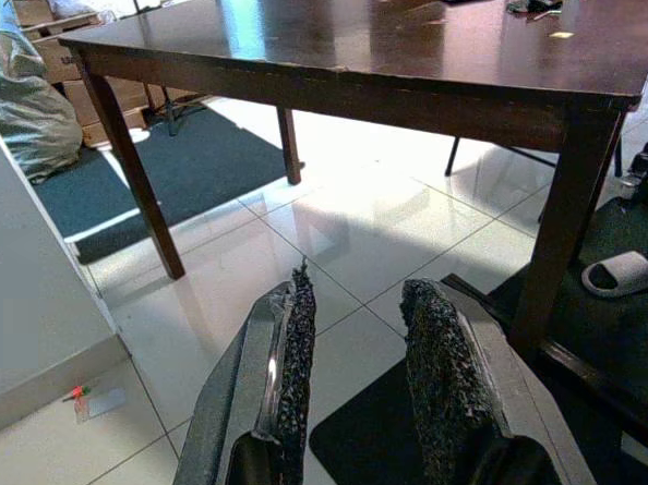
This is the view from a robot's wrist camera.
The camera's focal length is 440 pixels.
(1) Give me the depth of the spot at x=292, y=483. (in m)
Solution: 0.078 m
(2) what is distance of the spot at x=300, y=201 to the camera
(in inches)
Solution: 57.1 in
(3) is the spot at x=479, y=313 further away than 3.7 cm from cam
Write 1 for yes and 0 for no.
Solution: 1
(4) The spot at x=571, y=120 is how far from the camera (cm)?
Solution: 43.3 cm
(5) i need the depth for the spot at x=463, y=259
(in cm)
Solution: 115.9 cm
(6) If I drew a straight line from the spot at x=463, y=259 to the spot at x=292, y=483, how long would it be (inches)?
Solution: 45.1 in
